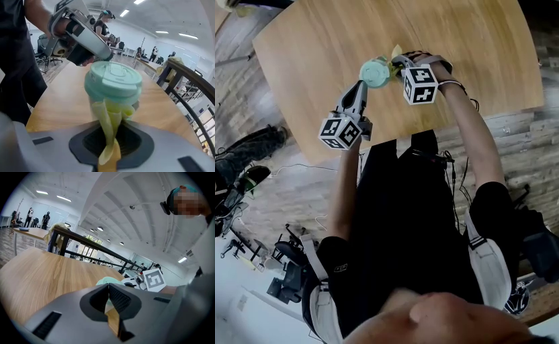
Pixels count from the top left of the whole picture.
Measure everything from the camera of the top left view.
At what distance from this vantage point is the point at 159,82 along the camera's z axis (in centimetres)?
57.3

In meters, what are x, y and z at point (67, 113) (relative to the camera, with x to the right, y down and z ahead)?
(-0.143, 0.097, 0.207)

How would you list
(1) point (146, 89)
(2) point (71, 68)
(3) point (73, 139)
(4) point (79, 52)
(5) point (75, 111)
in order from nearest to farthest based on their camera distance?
1. (3) point (73, 139)
2. (4) point (79, 52)
3. (5) point (75, 111)
4. (1) point (146, 89)
5. (2) point (71, 68)

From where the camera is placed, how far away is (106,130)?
0.08 meters

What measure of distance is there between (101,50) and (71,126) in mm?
223

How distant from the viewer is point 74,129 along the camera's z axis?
0.07 m

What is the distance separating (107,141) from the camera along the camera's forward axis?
0.08 metres

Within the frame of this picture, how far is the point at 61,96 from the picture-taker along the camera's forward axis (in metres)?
0.26

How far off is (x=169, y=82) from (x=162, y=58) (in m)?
4.33

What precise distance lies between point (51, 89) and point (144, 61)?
1.53 m

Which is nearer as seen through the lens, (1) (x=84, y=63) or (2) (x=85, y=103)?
(1) (x=84, y=63)

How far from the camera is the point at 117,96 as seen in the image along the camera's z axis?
0.290ft

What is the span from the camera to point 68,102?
0.807 ft

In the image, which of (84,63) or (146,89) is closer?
(84,63)

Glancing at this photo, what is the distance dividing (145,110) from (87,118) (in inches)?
9.31

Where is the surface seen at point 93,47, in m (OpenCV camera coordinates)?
(-0.024, -0.064, 0.101)

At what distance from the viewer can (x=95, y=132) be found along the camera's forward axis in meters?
0.07
